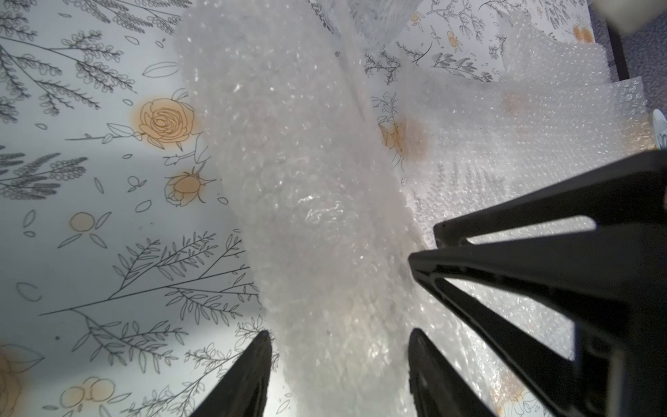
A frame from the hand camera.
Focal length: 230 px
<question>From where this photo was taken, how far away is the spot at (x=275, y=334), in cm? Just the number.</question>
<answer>14.6</answer>
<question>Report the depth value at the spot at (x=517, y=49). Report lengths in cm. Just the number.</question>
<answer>29.9</answer>
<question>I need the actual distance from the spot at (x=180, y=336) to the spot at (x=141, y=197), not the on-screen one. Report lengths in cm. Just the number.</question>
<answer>7.5</answer>
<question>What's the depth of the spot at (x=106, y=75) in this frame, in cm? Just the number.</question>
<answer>13.0</answer>
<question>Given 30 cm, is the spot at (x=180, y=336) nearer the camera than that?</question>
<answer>Yes</answer>
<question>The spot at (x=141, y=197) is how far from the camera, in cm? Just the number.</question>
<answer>12.9</answer>
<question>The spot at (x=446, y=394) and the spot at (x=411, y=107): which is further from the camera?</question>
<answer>spot at (x=411, y=107)</answer>
